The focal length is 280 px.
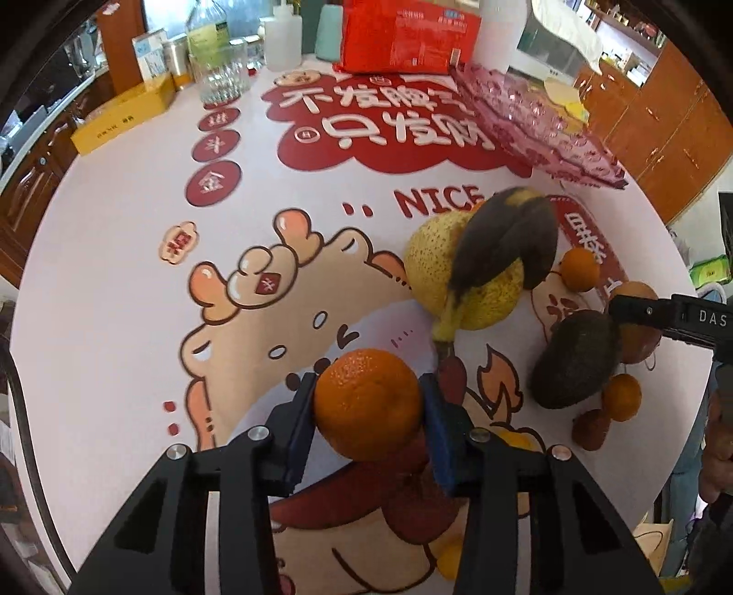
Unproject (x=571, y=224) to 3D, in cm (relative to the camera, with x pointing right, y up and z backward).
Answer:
(22.9, 9.5, -24.0)

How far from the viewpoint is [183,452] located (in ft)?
0.201

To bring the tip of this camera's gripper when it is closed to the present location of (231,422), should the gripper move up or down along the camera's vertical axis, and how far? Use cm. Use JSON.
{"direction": "down", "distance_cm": 2.7}

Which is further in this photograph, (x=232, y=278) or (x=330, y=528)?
(x=232, y=278)

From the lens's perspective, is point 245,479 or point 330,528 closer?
point 245,479

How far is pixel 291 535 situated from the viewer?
114mm

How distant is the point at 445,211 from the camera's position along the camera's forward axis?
0.214m

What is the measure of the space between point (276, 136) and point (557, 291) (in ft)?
0.983

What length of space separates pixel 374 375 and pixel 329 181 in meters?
0.178

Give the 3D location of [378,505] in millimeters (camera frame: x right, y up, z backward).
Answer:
(8, -106, -126)

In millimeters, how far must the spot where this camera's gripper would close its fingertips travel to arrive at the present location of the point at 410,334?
51

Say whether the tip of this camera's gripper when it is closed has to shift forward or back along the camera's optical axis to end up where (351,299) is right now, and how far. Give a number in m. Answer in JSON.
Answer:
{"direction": "forward", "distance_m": 0.042}

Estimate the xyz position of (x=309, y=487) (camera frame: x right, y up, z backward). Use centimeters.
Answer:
(-2.9, -9.4, -12.7)

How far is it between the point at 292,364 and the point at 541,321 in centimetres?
17.9

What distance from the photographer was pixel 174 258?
0.555 ft

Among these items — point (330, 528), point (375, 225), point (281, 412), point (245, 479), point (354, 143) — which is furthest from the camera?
point (354, 143)

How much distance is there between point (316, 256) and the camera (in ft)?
0.596

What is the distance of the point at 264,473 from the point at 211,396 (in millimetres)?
98

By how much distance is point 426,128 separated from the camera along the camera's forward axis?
267 millimetres

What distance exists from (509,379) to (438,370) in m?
0.052

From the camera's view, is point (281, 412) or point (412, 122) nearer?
point (281, 412)

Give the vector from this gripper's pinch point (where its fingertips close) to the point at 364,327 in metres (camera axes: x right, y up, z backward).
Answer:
(0.000, 0.025, -0.036)

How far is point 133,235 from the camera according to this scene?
0.173 m

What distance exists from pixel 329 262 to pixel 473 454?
0.474 feet

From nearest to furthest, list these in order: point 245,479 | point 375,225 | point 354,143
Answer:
point 245,479, point 375,225, point 354,143

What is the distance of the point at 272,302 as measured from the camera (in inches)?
6.52

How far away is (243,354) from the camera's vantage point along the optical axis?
5.94 inches
